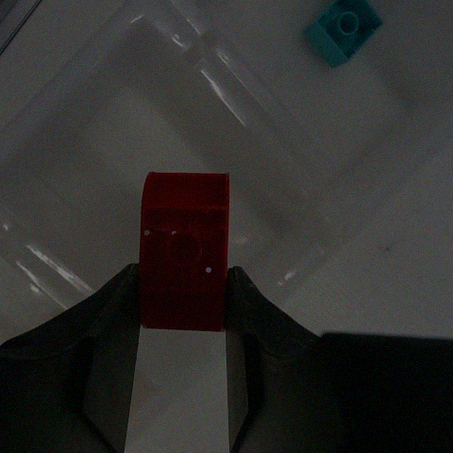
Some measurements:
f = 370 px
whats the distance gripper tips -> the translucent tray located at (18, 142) 9 centimetres.
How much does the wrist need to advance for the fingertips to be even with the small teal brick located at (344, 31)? 16 centimetres.
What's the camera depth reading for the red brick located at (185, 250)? 13 centimetres.
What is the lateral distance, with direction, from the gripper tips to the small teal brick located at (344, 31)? Right: 10 centimetres.
